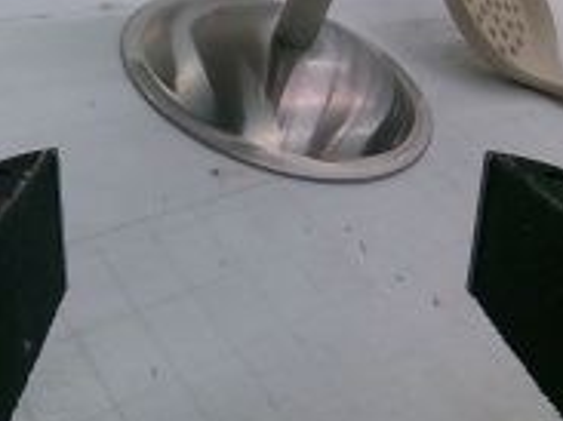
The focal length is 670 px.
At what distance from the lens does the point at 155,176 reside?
0.236 m

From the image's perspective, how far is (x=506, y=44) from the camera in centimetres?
39.0

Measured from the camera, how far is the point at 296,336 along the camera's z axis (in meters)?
0.207

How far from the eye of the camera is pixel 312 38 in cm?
30.2

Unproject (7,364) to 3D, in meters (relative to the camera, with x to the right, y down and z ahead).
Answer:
(-0.033, 0.019, 0.079)

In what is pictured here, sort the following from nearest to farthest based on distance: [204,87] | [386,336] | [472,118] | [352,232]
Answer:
[386,336] → [352,232] → [204,87] → [472,118]

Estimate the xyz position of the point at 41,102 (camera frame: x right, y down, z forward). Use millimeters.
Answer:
(-92, -41, 244)

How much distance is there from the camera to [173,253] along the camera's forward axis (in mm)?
213

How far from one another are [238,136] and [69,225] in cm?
8.2

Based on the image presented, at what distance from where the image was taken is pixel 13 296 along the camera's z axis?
0.082 m

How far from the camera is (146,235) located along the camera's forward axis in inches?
8.45

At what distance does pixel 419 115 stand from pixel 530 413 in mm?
149

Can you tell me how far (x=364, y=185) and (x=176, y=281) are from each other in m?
0.099

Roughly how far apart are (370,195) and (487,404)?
0.090 m

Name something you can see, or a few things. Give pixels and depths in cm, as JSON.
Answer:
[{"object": "perforated spoon", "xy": [515, 13], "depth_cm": 41.1}]

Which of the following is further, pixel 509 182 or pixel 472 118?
pixel 472 118

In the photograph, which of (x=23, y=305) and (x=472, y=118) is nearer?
(x=23, y=305)

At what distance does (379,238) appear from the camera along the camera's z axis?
253mm
